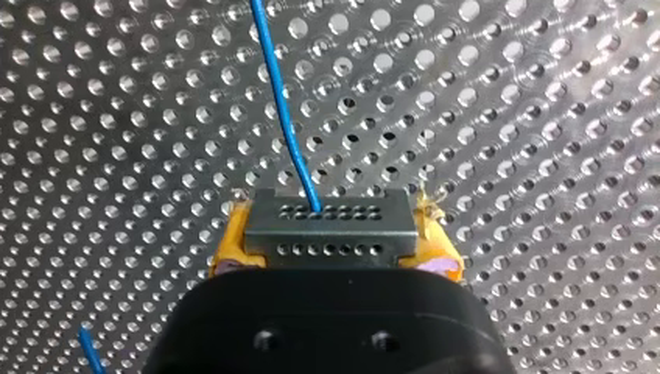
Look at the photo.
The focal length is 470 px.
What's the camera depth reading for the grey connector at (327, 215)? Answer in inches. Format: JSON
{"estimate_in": 5.0}
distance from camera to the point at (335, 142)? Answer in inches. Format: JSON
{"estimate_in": 10.8}
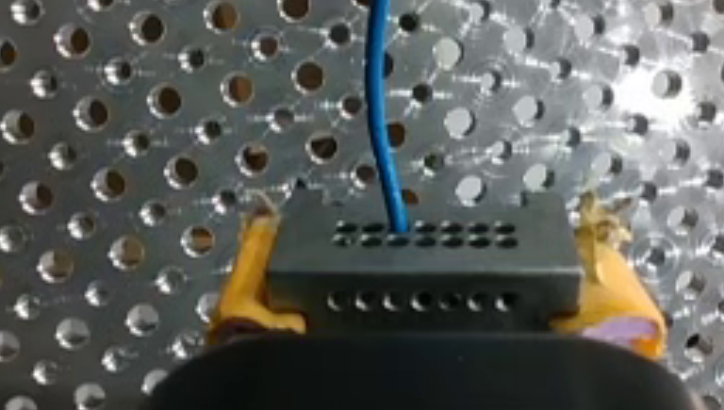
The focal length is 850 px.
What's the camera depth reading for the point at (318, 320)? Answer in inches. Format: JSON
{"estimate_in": 4.8}
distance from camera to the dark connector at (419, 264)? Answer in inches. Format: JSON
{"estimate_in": 4.6}
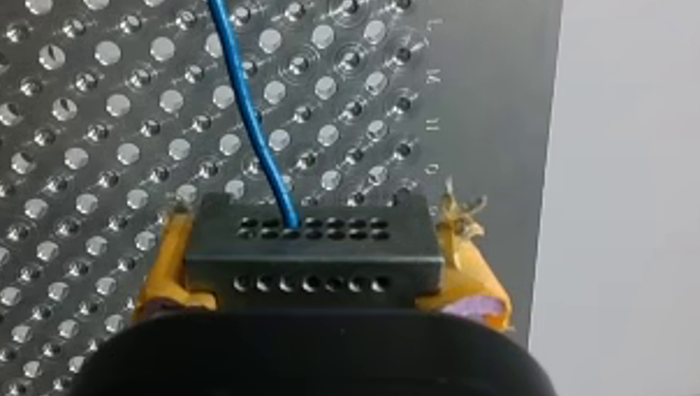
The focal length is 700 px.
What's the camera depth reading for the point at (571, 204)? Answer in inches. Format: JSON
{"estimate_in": 45.0}
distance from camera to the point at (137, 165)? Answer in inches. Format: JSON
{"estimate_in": 11.9}
